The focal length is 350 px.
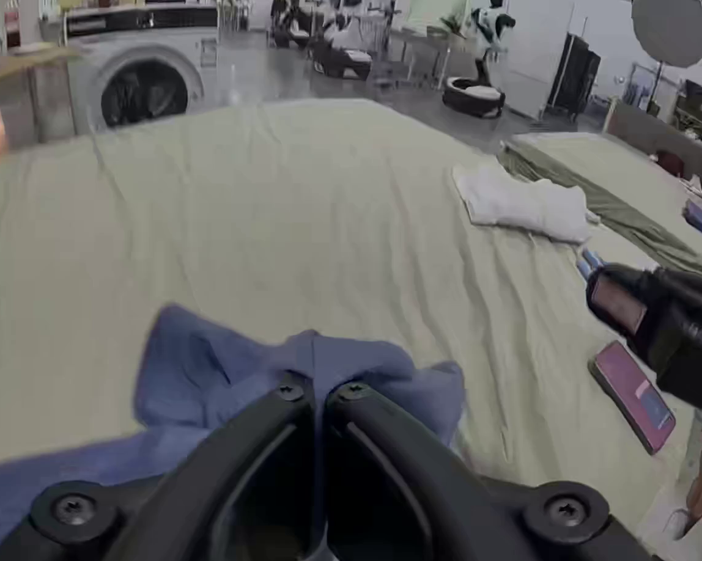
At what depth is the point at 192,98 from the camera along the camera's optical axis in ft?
3.746

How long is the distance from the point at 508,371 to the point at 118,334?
410 mm

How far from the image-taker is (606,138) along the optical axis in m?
2.243

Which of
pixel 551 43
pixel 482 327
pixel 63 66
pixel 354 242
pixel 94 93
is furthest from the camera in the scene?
pixel 551 43

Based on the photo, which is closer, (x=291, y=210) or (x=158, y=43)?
(x=291, y=210)

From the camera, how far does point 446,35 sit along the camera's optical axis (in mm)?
3736

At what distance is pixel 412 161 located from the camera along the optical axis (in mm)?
719

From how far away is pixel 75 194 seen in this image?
425 mm

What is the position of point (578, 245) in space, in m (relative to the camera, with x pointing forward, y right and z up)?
(0.584, 0.439, 0.046)

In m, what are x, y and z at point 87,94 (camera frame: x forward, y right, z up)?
(0.861, -0.928, 0.620)

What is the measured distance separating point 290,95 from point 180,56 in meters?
2.403

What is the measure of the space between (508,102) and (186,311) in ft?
16.321

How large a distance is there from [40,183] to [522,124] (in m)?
4.683

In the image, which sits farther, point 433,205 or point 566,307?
point 433,205

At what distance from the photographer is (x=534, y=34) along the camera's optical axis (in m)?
3.382

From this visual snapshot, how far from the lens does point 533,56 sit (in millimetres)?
3540

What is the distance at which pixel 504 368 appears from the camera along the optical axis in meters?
0.365

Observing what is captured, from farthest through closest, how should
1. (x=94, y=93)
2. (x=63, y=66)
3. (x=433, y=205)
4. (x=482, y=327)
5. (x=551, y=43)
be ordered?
(x=551, y=43)
(x=94, y=93)
(x=63, y=66)
(x=433, y=205)
(x=482, y=327)

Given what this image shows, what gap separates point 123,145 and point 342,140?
478mm

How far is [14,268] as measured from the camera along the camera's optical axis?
0.300 metres

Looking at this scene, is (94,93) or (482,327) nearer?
(482,327)

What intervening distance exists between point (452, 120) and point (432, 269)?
3.372 m

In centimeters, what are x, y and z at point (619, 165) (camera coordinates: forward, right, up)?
(161.6, 161.9, 58.1)
